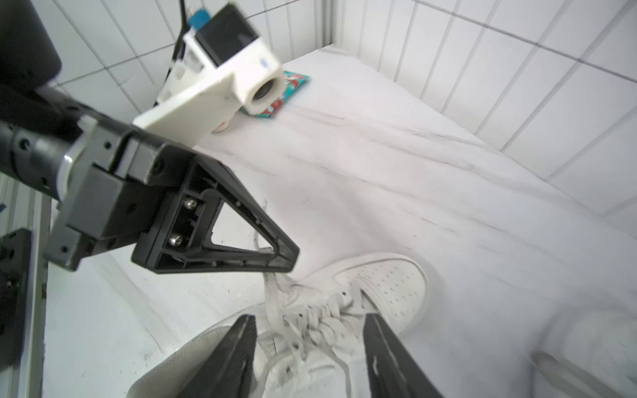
Where along the depth axis is the spot at 467,55, counting from the camera, in cm? Its depth is about 38.6 centimetres.
how about the spot at 343,204, is it farther than 18 centimetres from the camera
Answer yes or no. yes
From the camera, how far is the spot at 546,205, in cm? That's 32.5 centimetres.
Give me the range from the camera to the spot at 532,208. Measure in cm. 32.5 centimetres, roughly.
